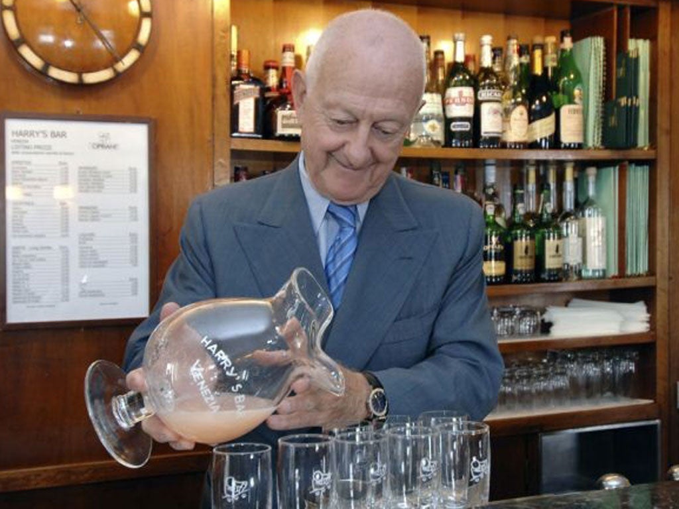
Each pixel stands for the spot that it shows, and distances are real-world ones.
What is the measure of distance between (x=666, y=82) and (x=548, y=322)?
3.25ft

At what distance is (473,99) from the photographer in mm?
2928

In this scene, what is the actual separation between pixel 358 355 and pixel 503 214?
162 cm

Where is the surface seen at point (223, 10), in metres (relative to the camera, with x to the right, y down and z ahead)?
(-0.35, -0.74, 2.61)

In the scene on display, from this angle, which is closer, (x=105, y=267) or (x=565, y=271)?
(x=105, y=267)

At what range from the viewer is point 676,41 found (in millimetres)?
3188

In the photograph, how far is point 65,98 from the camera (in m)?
2.51

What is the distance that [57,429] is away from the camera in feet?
8.41

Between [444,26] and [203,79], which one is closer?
[203,79]

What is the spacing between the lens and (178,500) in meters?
2.67

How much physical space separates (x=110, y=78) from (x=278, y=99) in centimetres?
53

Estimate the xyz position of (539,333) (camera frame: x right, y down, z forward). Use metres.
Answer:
(0.74, 0.29, 3.18)

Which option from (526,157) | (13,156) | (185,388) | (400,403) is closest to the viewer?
(185,388)

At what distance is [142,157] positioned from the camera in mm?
2594

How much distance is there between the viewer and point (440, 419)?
1.21 meters

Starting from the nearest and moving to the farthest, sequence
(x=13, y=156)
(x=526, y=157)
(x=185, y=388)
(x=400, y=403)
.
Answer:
1. (x=185, y=388)
2. (x=400, y=403)
3. (x=13, y=156)
4. (x=526, y=157)

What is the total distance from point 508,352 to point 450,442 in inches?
78.4

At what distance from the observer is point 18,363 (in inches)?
98.9

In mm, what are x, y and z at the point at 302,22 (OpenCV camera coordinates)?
(-130, -806, 2977)

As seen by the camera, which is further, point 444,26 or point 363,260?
point 444,26

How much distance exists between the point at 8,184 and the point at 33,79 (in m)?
0.31

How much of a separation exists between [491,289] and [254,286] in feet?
4.71

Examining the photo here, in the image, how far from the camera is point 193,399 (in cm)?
110
